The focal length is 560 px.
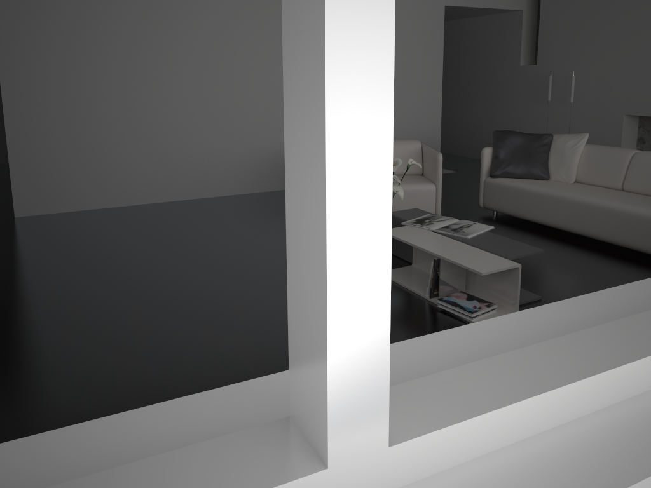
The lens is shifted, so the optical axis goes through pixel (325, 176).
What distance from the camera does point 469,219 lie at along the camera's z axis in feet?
17.5

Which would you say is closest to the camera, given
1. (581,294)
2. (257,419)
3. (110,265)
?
(257,419)

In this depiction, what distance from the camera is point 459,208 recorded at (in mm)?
5773

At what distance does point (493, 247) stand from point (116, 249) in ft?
9.54

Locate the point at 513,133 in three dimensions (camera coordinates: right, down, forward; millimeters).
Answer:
(1830, -419, 5435)

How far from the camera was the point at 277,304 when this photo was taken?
3393 mm

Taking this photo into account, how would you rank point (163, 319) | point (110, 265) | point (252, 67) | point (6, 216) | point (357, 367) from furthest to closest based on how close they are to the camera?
point (252, 67) > point (6, 216) > point (110, 265) > point (163, 319) > point (357, 367)

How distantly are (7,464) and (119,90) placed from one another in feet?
18.0

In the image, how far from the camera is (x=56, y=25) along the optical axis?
5.44 meters

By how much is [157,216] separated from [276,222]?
1.21 metres

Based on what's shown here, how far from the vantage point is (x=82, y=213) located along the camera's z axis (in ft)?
18.7

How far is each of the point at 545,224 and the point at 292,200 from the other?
15.3ft

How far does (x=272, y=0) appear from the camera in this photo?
6354 mm

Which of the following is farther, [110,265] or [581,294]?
[110,265]

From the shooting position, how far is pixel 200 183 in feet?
20.7

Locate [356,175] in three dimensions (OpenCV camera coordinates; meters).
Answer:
(0.03, 0.00, 0.58)

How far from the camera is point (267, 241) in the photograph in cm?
469

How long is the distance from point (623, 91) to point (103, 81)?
19.5 ft

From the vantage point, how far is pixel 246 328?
3063 mm

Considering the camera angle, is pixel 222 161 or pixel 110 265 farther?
pixel 222 161

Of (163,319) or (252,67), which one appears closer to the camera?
(163,319)

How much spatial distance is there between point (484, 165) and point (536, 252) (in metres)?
2.21

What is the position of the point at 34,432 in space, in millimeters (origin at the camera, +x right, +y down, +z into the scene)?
(-1134, 997, 2183)
